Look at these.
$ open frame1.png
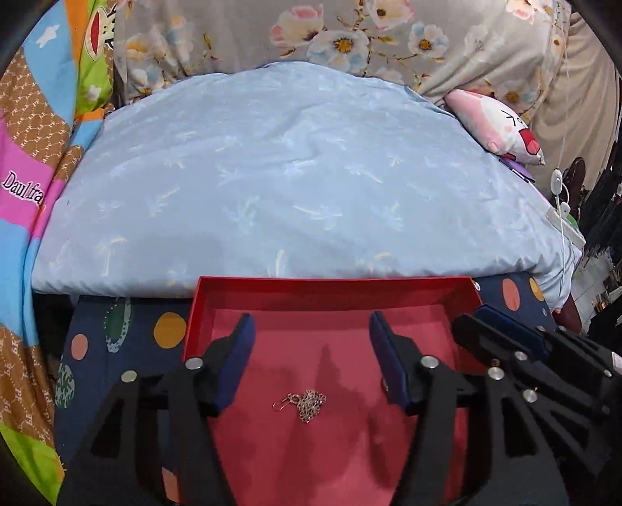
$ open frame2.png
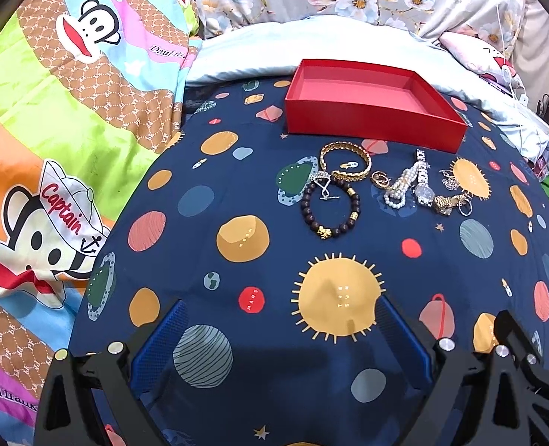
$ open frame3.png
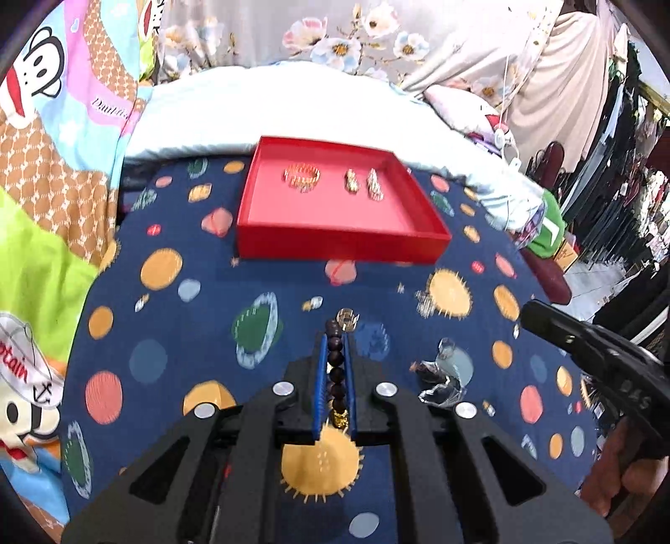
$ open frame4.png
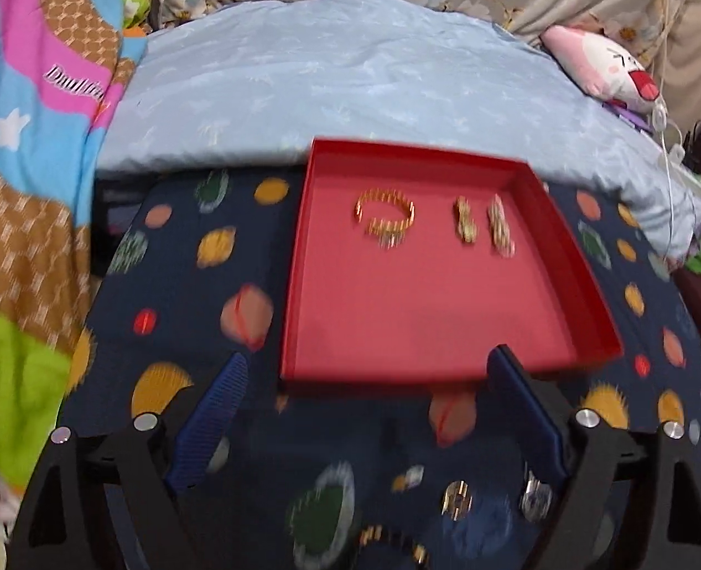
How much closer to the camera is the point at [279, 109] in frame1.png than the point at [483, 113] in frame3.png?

0.369 m

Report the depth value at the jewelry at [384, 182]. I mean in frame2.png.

Approximately 0.217 m

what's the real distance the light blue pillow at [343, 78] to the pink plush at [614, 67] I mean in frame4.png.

Approximately 0.837 m

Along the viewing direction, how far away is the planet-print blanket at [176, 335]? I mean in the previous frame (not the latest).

Approximately 0.197 m

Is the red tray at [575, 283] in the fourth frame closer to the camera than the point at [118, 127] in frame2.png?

Yes

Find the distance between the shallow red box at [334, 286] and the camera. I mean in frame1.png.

Approximately 0.183 m

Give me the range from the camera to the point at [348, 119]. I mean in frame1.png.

Approximately 0.457 m

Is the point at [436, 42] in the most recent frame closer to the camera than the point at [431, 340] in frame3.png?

No

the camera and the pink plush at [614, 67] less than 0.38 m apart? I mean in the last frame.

No

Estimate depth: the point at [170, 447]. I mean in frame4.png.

Approximately 0.067 m

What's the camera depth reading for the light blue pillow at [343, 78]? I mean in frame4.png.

Approximately 0.442 m

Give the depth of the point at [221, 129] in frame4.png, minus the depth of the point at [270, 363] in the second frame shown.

0.201 m

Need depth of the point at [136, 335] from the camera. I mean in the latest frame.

Approximately 0.232 m

